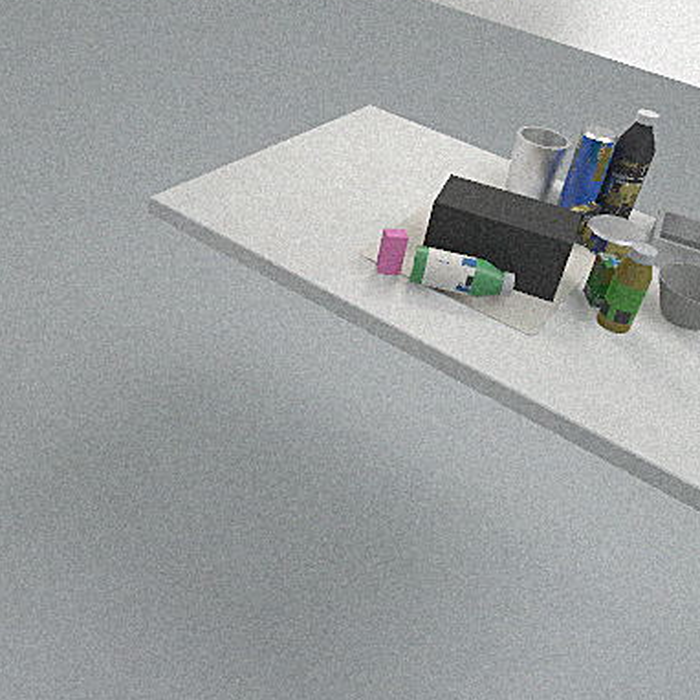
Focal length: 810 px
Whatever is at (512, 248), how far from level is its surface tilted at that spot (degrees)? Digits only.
90
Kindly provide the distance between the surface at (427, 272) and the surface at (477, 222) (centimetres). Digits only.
9
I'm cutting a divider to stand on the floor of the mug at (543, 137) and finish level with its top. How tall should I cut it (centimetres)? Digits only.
9
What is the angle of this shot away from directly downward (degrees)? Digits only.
52
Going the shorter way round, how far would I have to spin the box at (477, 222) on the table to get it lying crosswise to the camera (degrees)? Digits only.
20
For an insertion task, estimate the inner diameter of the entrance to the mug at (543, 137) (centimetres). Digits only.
7
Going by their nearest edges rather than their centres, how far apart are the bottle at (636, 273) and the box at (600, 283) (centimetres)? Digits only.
1
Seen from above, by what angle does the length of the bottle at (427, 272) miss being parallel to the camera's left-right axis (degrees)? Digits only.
10
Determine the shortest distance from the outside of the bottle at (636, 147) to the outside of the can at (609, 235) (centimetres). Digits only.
5
